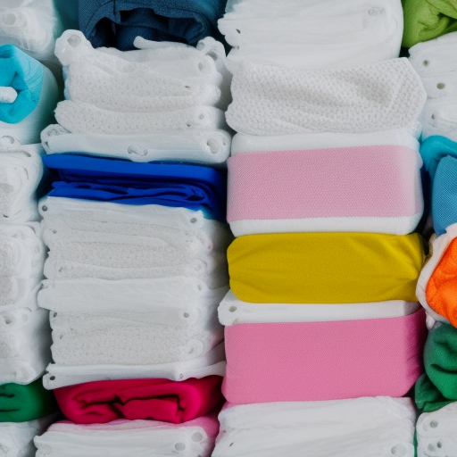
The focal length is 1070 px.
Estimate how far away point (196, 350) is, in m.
1.317
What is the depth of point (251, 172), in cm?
129.4
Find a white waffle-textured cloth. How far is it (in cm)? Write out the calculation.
Position in the image: (325, 99)
Opposite edges: (228, 106), (425, 95)
Apparent size = √((425 − 228)² + (106 − 95)²) = 197 px
Physical size ≈ 23.7 cm
Distance from the camera = focal length × physical size ÷ apparent size = 1070 × 23.7 ÷ 197 = 128.7 cm
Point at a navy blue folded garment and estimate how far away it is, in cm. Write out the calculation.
Position in the image: (141, 183)
Opposite edges: (45, 163), (225, 192)
Apparent size = √((225 − 45)² + (192 − 163)²) = 182 px
Physical size ≈ 22.7 cm
Distance from the camera = focal length × physical size ÷ apparent size = 1070 × 22.7 ÷ 182 = 133.5 cm
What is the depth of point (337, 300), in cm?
127.5
